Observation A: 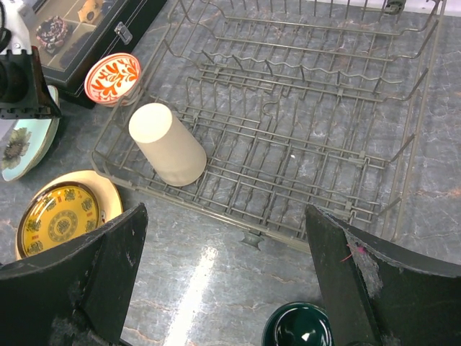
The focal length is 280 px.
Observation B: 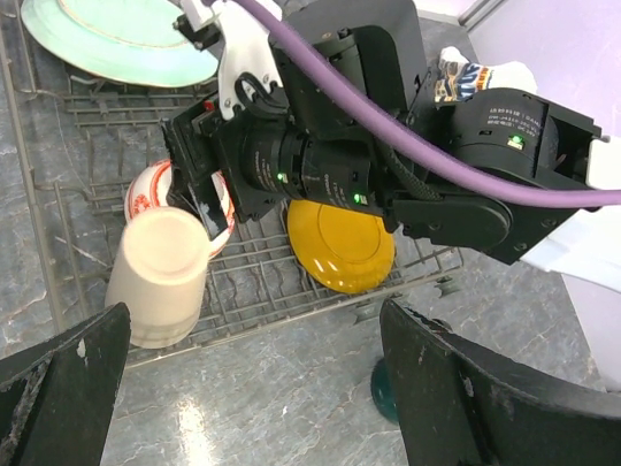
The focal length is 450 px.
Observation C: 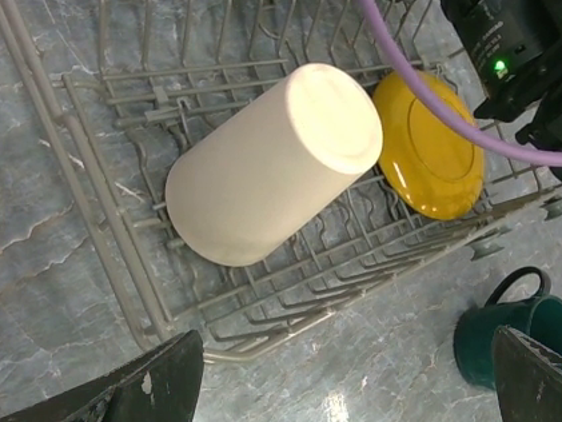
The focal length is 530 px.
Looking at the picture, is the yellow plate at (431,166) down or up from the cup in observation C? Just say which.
Up.

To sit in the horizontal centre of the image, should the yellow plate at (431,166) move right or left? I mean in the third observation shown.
Left.

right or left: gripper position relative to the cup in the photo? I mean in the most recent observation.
Left.

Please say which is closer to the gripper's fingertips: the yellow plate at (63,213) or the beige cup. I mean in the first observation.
The beige cup.

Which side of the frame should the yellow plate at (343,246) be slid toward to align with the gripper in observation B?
Left.

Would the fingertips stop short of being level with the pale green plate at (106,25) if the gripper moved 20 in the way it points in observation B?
No.

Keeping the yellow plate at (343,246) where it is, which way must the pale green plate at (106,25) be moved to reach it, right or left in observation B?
Right.

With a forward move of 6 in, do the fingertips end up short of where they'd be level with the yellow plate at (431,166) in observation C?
Yes.

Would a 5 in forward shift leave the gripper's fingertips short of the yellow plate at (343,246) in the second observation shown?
Yes.

